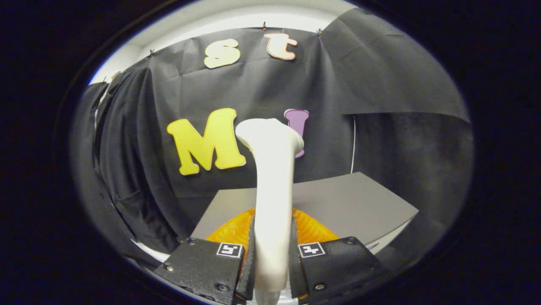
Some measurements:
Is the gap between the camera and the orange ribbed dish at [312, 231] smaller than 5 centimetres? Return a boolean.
false
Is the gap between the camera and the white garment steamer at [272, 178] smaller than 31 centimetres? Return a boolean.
true
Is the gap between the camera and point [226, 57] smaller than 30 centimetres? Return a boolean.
false
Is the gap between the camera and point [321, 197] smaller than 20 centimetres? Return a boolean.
false
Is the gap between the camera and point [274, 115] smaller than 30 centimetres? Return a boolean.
false
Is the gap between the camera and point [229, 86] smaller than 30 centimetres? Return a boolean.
false
